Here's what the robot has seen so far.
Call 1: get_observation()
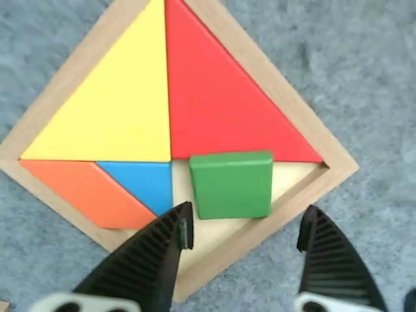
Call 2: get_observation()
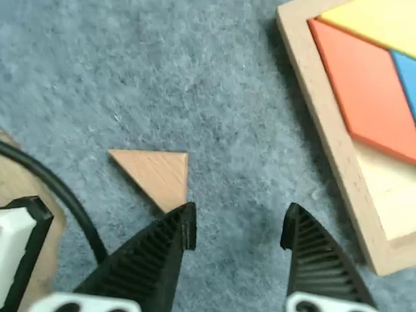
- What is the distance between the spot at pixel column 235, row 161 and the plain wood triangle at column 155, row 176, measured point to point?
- 0.036 m
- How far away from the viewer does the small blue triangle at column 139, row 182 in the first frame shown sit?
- 0.137 m
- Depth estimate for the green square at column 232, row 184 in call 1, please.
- 0.132 m
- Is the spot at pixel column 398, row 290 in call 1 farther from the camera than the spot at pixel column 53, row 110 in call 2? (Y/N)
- Y
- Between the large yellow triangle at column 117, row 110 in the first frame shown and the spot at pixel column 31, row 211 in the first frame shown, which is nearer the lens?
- The large yellow triangle at column 117, row 110 in the first frame shown
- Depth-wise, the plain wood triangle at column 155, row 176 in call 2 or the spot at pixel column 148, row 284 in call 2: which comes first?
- The spot at pixel column 148, row 284 in call 2
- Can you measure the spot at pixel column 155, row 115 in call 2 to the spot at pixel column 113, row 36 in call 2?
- 0.038 m
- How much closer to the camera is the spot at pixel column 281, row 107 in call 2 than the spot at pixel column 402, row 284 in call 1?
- 0.037 m
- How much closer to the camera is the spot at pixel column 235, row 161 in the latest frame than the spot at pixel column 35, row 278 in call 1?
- 0.038 m
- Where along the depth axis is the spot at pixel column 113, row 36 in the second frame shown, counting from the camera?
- 0.130 m
